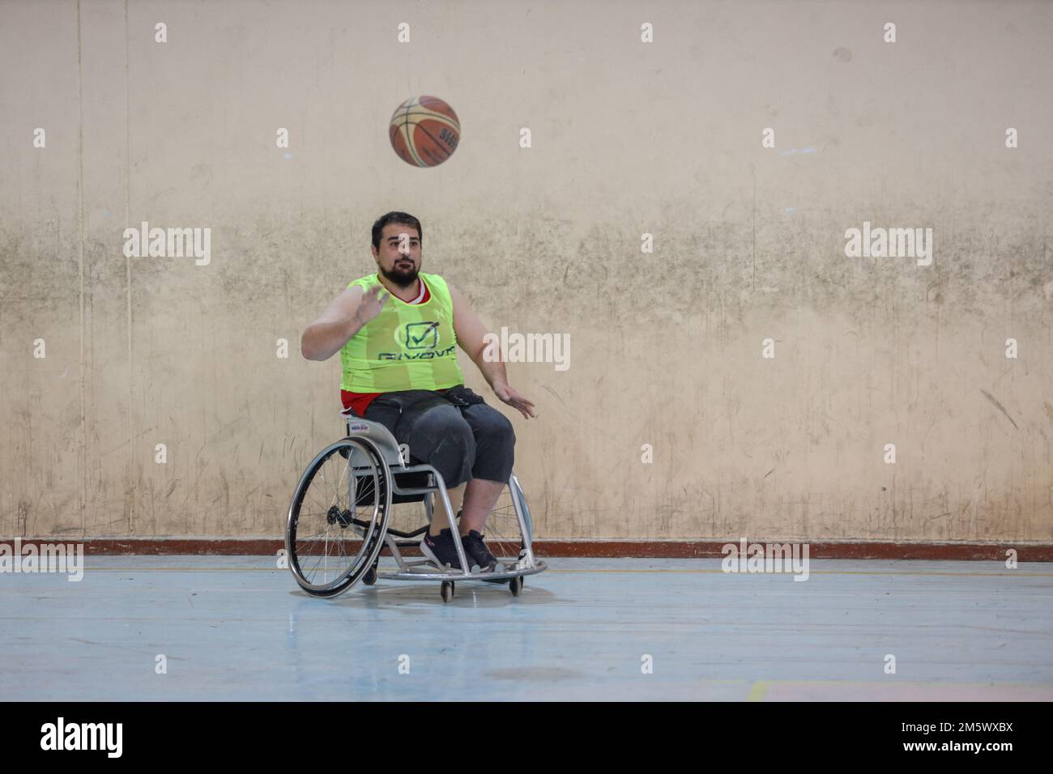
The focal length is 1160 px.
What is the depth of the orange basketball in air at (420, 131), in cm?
436.3
